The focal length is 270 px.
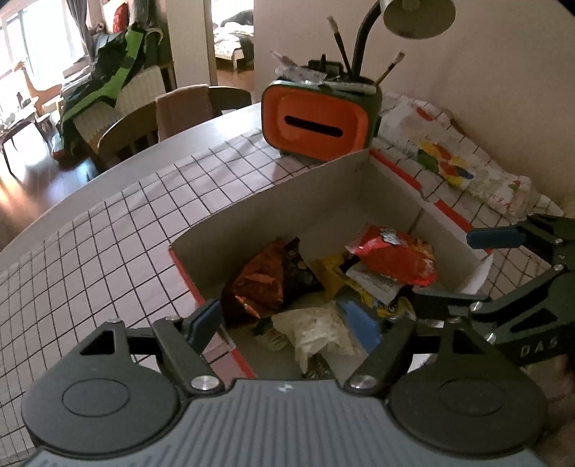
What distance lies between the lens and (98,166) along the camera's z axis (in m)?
1.620

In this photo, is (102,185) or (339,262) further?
(102,185)

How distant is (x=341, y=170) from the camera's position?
0.330m

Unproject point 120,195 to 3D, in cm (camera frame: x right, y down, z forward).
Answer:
(-30.2, -8.0, 42.5)

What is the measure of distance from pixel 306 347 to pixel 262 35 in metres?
1.164

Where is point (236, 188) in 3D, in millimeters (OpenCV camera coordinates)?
(-80, -85, 436)

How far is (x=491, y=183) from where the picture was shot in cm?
42.0

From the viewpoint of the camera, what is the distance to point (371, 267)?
282 mm

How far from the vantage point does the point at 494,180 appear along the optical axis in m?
0.427

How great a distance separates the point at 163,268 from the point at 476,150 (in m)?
0.739

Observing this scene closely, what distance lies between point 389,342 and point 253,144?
49.8cm

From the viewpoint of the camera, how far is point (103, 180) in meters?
0.452

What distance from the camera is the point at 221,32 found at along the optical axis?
2.690 meters

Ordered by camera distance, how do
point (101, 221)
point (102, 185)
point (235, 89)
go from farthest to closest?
point (235, 89) → point (102, 185) → point (101, 221)

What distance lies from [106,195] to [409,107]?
70.3 cm

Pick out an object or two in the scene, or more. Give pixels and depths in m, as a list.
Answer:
- open cardboard box (272, 204): 0.295 m
- dark orange pack (257, 283): 0.259 m
- red chip bag (395, 257): 0.270 m
- colourful printed cloth (452, 172): 0.461 m
- pale wrapper (316, 329): 0.247 m

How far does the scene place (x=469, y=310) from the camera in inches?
4.42

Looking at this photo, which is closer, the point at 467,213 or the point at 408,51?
the point at 467,213
